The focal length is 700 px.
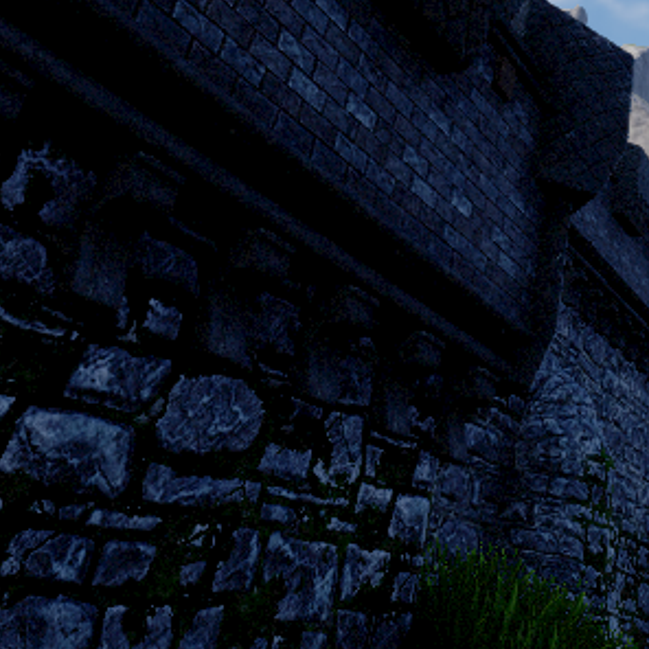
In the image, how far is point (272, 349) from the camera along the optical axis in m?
5.01

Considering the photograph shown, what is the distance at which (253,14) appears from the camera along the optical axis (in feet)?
13.2

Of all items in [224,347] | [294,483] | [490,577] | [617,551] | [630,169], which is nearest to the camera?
[224,347]

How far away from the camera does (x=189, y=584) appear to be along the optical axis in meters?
4.57

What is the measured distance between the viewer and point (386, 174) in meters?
5.15

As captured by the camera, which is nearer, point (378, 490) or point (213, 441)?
point (213, 441)

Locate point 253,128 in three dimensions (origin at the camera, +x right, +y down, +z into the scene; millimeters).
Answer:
(-427, -1176, 4005)

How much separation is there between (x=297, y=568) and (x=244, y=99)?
3305 mm

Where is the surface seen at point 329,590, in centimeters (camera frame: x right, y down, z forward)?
(1, 190, 563)

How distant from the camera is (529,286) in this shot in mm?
7020

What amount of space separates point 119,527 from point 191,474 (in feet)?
1.81

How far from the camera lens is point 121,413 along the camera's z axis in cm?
409

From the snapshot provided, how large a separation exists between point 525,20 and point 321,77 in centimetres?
406

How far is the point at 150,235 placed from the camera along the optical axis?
414cm

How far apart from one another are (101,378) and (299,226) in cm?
154

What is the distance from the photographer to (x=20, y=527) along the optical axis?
3.68 metres

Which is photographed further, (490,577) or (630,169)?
(630,169)

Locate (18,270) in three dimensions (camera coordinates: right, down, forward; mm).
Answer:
(-1587, -290, 3525)

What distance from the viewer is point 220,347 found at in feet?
14.4

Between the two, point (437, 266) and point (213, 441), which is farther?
point (437, 266)

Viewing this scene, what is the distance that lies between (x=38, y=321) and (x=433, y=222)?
3217 mm

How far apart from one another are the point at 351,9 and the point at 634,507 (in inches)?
699

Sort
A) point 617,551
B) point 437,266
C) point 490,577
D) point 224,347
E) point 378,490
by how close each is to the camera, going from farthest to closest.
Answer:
point 617,551 → point 490,577 → point 378,490 → point 437,266 → point 224,347
